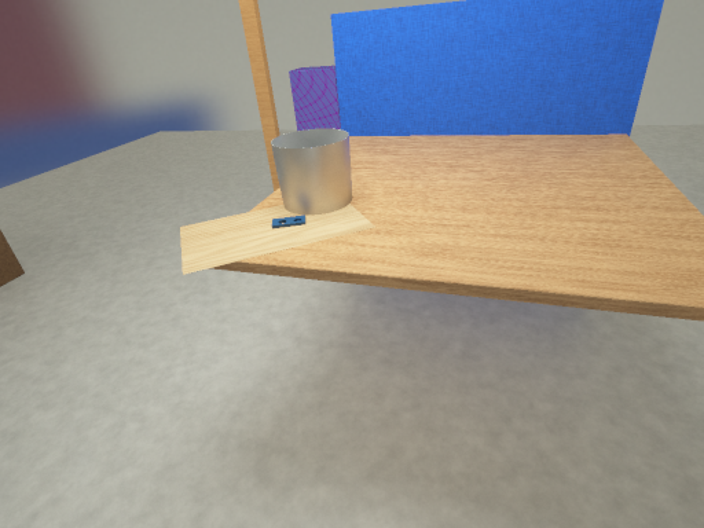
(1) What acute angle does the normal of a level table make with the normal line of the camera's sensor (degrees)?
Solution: 60
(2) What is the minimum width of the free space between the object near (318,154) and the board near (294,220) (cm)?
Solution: 1.8
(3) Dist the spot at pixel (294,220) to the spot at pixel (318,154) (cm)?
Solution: 17.9
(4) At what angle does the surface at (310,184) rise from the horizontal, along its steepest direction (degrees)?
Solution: 88
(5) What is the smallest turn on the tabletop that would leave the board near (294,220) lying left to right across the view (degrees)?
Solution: 7
